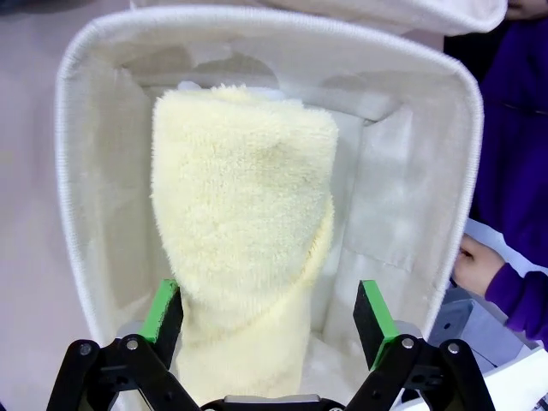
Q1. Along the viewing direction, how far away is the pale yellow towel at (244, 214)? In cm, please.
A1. 10.9 centimeters.

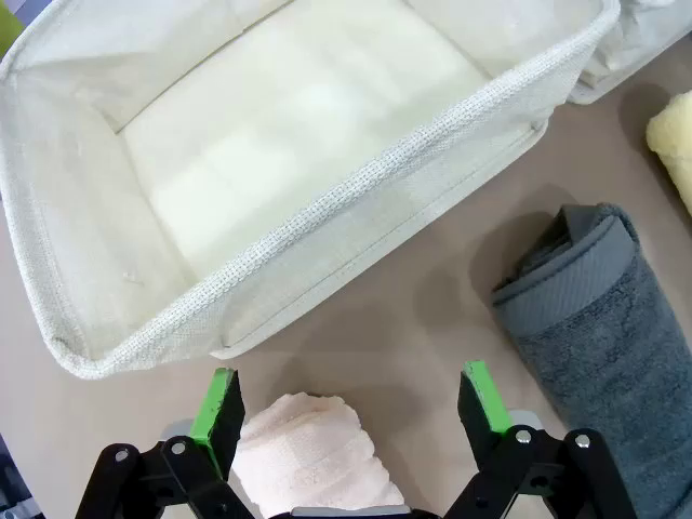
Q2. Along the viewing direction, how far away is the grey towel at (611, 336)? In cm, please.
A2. 15.7 centimeters.

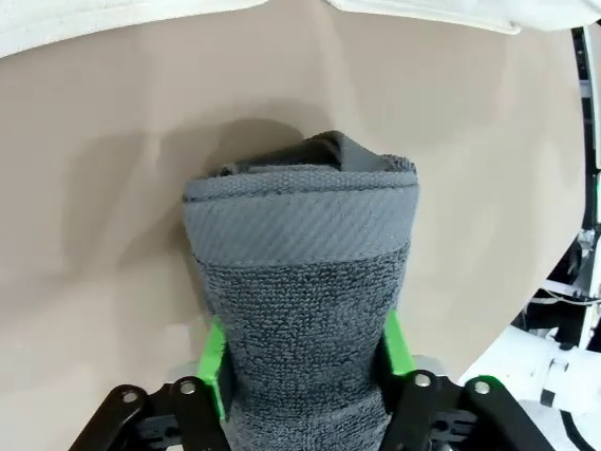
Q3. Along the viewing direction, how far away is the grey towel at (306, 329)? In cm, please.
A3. 11.1 centimeters.

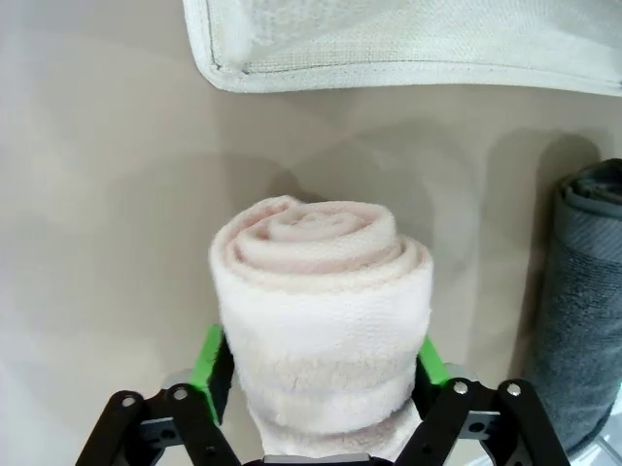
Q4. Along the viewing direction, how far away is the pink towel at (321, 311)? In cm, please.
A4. 9.1 centimeters.

